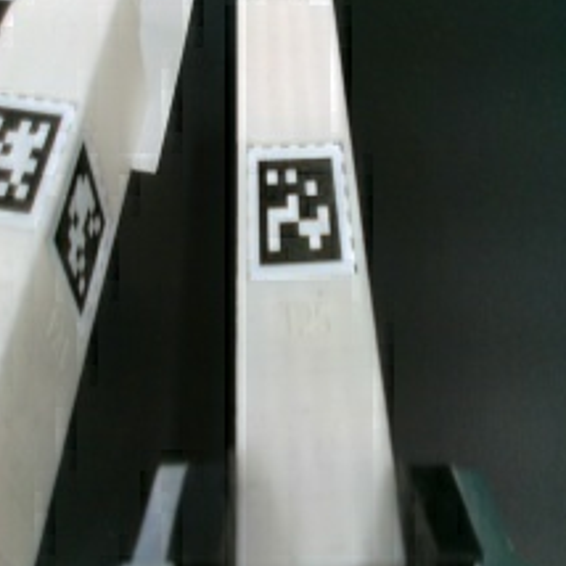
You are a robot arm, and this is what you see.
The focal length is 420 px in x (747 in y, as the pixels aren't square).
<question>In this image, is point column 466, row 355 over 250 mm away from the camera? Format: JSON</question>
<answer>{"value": false}</answer>
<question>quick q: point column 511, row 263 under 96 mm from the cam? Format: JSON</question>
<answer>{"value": false}</answer>
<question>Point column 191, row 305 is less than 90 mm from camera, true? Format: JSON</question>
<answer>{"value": false}</answer>
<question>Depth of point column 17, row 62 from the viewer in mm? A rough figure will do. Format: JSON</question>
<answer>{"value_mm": 119}</answer>
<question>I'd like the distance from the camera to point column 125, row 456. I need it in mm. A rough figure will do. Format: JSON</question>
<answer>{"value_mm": 112}</answer>
